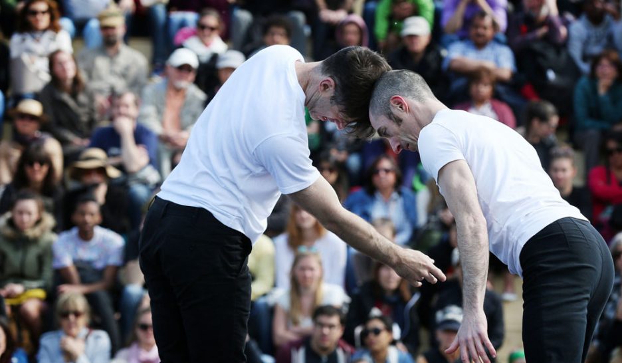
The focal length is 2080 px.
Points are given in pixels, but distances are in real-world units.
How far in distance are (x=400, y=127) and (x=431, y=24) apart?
1303cm

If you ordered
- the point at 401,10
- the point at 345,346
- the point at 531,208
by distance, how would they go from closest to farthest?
the point at 531,208 → the point at 345,346 → the point at 401,10

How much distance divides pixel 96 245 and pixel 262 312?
5.32ft

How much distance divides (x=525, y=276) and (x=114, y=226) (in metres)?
9.46

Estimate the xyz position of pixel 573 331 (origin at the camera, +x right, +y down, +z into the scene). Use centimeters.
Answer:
(102, 58, 805)

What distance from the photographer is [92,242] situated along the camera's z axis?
16.8 meters

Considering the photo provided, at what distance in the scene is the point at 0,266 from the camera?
16.6m

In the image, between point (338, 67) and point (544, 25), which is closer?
point (338, 67)

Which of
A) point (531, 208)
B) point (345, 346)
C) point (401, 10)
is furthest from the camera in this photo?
point (401, 10)

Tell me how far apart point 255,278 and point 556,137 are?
201 inches

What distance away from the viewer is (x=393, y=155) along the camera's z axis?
19.2 metres

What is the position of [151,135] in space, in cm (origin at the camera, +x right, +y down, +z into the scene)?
(-143, -41, 1862)

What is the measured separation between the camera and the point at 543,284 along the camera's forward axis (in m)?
8.16

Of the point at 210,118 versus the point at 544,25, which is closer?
the point at 210,118

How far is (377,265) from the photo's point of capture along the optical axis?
16.4 metres

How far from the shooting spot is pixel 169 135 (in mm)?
18687

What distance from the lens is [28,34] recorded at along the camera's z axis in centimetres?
2089

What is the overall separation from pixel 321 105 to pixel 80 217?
26.8 feet

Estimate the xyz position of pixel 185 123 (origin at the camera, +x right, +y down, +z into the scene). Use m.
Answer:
(-1.17, -0.54, 19.41)

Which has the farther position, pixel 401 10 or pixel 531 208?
pixel 401 10

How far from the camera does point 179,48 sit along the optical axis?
20.4 metres

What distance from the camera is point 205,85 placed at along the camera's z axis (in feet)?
67.7

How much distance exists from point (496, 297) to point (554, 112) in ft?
11.3
